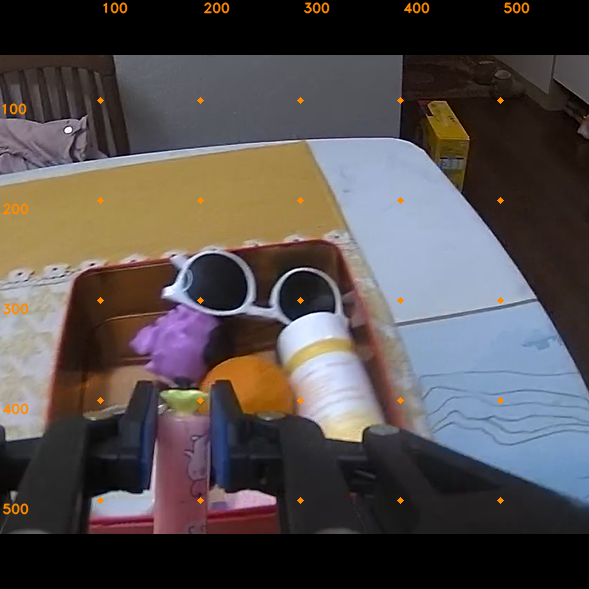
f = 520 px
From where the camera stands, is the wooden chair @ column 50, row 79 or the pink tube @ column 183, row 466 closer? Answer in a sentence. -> That's the pink tube.
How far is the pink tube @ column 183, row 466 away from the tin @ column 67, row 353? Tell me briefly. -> Looks like 20.3 cm.
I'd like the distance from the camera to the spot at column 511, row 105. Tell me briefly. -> Somewhere near 236.3 cm.
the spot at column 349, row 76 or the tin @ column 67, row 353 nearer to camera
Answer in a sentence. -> The tin @ column 67, row 353 is nearer.
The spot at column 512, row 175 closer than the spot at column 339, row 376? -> no
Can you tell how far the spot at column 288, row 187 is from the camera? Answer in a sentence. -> The spot at column 288, row 187 sits about 51.0 cm away.
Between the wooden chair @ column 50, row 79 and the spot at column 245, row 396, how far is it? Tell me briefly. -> Somewhere around 106.5 cm.
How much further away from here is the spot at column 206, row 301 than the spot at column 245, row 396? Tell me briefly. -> By about 5.8 cm.
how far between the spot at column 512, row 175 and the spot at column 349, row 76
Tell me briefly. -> Somewhere around 97.0 cm.
